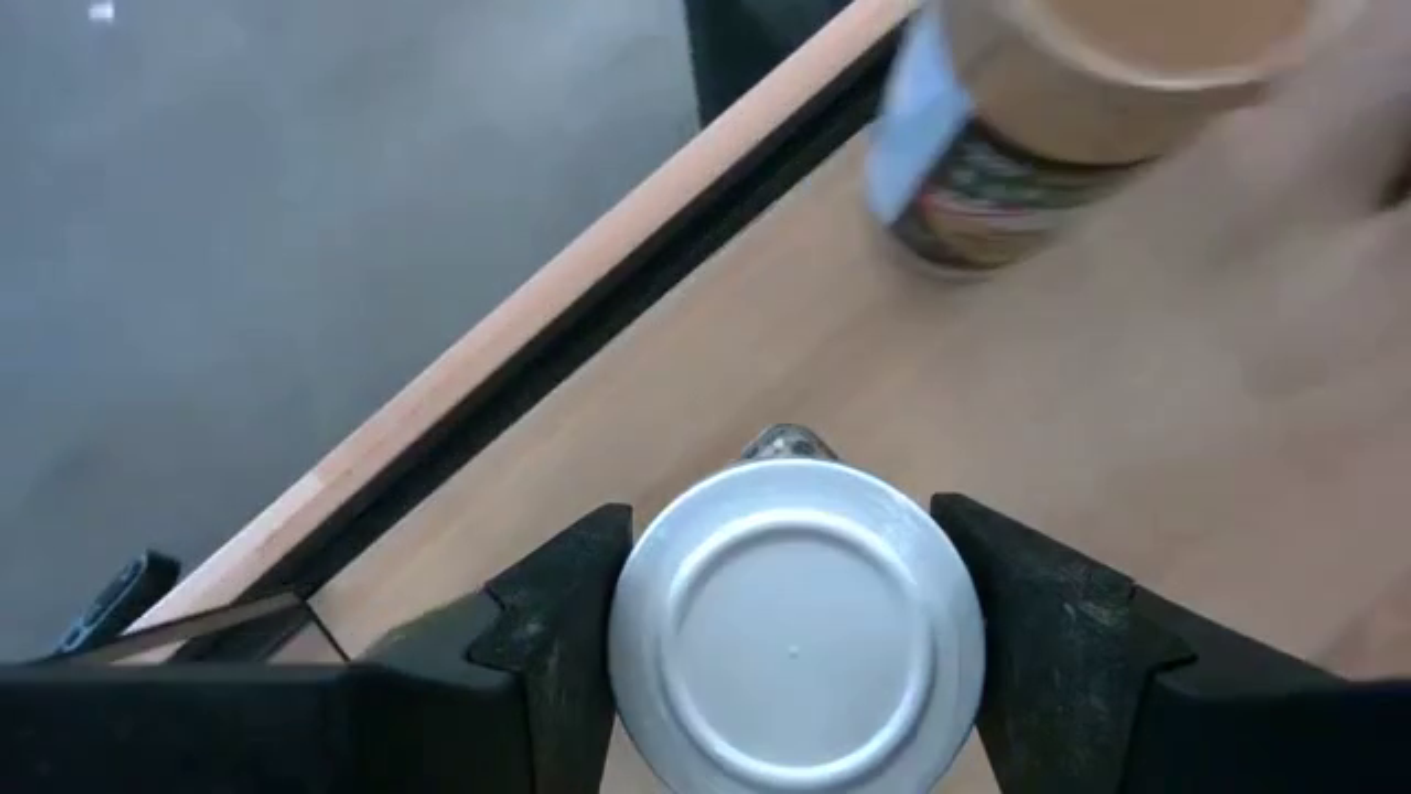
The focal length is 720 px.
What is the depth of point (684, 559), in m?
0.091
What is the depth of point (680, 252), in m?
0.226
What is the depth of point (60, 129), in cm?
117.1
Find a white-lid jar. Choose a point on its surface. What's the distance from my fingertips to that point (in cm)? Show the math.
Where the fingertips would meet: pixel (777, 527), depth ≈ 11.0 cm
White-lid jar: pixel (794, 618), depth ≈ 9.0 cm
Forward = object depth - fingertip depth = 9.0 - 11.0 = -2.0 cm
Right of the fingertips ≈ 0.0 cm
Down from the fingertips ≈ 0.8 cm
Total distance = √(forward² + right² + down²) = √((-2.0)² + 0.0² + 0.8²) = 2.2 cm
